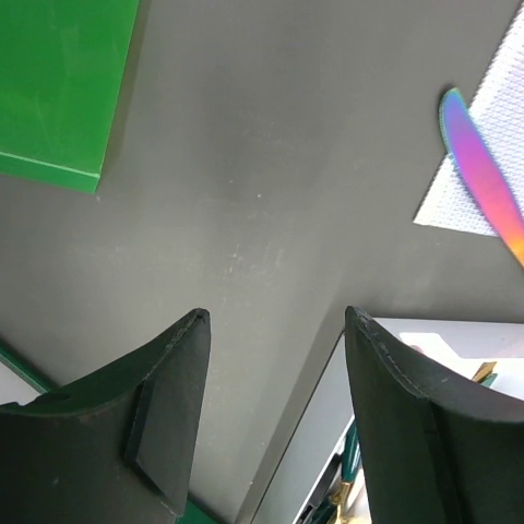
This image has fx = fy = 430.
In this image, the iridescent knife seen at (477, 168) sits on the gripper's right.
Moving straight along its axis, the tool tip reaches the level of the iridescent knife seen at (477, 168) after 0.09 metres.
